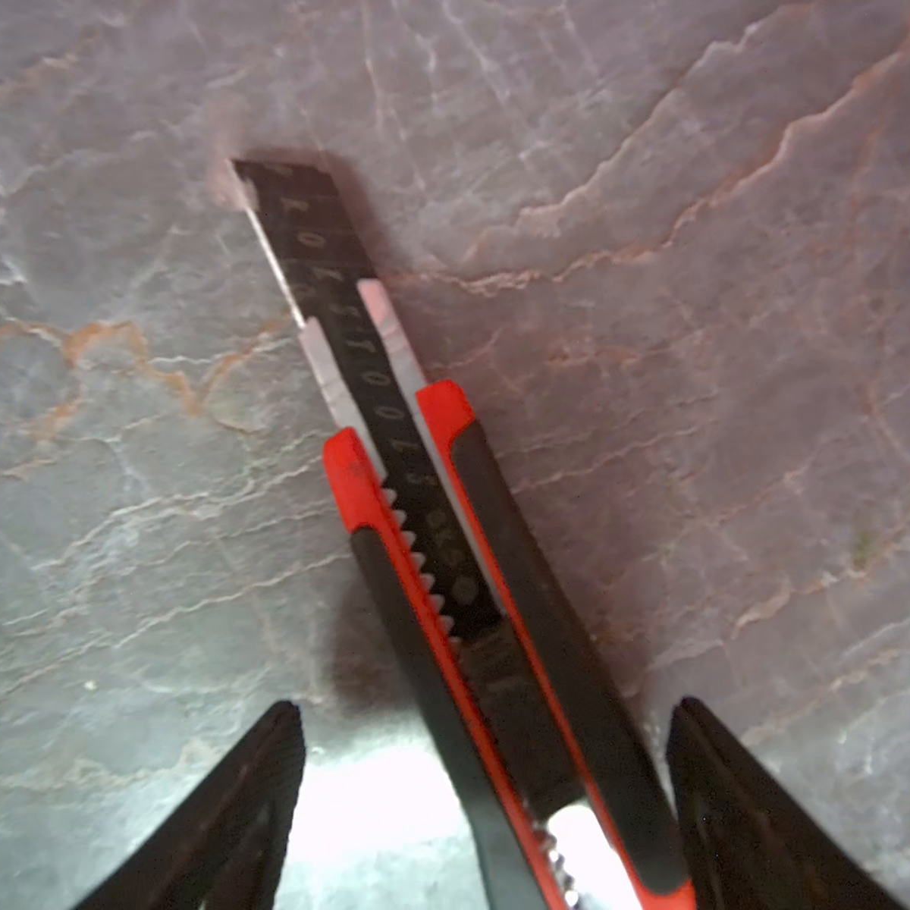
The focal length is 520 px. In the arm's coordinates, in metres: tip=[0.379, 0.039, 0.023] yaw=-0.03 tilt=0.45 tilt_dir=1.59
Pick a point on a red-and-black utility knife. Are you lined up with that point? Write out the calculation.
Red-and-black utility knife: pixel (581, 839)
Going straight down, the gripper lands at: (473, 735)
Offset right in the image ≈ 0.020 m
Offset up in the image ≈ -0.018 m
Image right, in the arm's axes = (cos(yaw), sin(yaw)) = (cos(-0.03), sin(-0.03)) = (1.000, -0.030)
Image up, in the arm's axes = (-sin(yaw), cos(yaw)) = (0.030, 1.000)
Move = offset right × image right + offset up × image up = 0.020 × (1.000, -0.030) + (-0.018) × (0.030, 1.000) = (0.019, -0.019) m
Target = tip + move = (0.379, 0.039) + (0.019, -0.019) = (0.398, 0.020) m
Distance to move = √(0.019² + (-0.019)²) = 0.027 m
Lined up (within 0.02 m)? 0.027 ≥ 0.02, so no
